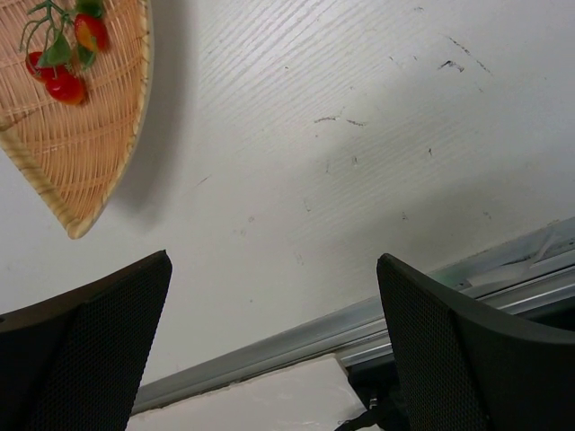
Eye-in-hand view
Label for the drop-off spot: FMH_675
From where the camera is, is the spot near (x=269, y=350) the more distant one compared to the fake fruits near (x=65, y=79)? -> Yes.
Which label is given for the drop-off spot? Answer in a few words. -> FMH_675
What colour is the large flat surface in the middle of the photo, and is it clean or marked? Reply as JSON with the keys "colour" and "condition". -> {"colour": "white", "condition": "marked"}
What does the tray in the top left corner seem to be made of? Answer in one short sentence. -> It seems to be woven from bamboo or a similar cane.
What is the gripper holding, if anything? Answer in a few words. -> Nothing, it's empty
